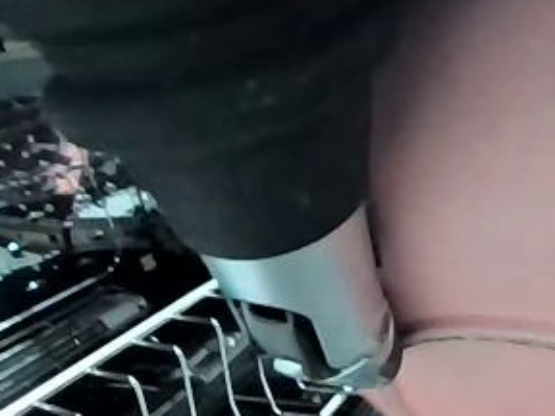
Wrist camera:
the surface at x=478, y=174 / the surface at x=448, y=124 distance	0.8 cm.
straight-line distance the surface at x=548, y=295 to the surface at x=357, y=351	2.9 cm.
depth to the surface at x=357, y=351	8.4 cm.
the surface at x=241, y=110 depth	6.3 cm.
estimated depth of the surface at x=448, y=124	7.3 cm.
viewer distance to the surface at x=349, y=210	7.6 cm.
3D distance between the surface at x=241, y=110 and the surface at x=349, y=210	2.1 cm.
